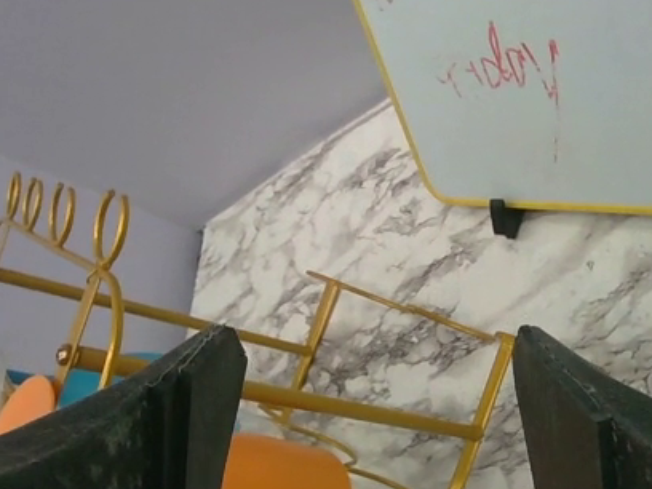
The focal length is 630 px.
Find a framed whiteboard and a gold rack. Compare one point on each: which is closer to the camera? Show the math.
Framed whiteboard: pixel (625, 42), depth ≈ 38.2 cm
Gold rack: pixel (306, 352), depth ≈ 62.7 cm
Depths: 38.2 < 62.7
Answer: framed whiteboard
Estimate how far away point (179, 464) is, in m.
0.109
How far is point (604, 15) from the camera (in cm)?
38.2
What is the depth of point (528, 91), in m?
0.455
